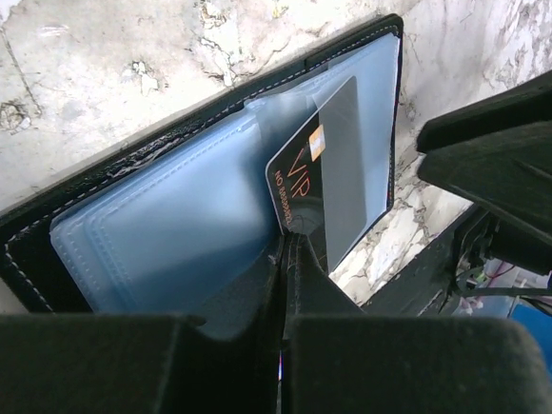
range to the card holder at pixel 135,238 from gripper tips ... 60 mm
